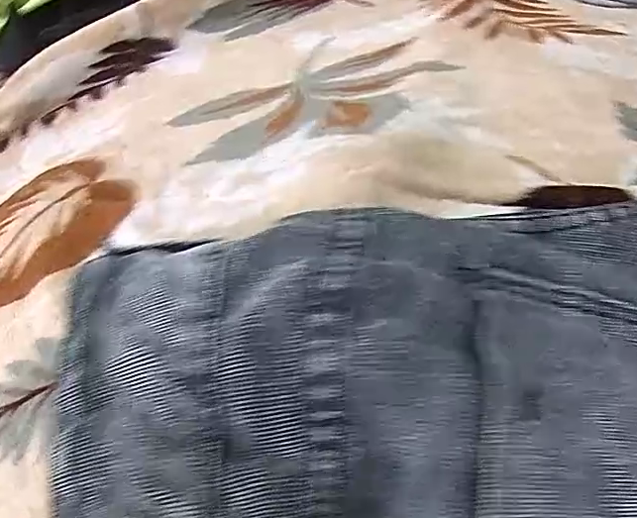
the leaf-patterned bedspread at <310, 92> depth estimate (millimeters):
381
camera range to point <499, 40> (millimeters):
397
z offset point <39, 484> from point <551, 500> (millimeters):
77
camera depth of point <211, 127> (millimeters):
374
